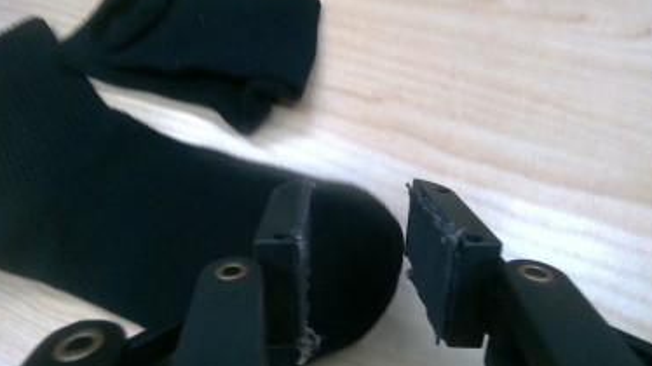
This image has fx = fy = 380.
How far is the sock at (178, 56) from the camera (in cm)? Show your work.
True span: about 13.7 cm
Edge pixels: (62, 50), (311, 63)
Span in pixels = sqrt((311 - 62)^2 + (63 - 50)^2) = 249 px
Distance from the camera = focal length * true span / span in pixels = 380 * 13.7 / 249 = 20.9 cm
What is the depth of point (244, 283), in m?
0.067
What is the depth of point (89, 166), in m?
0.177
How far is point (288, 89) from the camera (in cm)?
18.0
